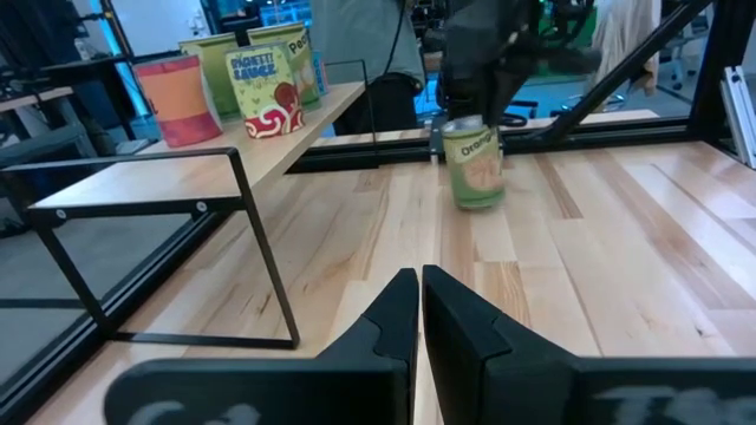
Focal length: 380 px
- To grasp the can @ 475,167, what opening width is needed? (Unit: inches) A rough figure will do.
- About 3 in, judging by the image.
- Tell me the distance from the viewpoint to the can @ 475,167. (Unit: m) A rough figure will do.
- The camera is 0.47 m from the can @ 475,167.
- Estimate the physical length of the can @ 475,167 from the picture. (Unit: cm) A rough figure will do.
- It's about 12 cm long.
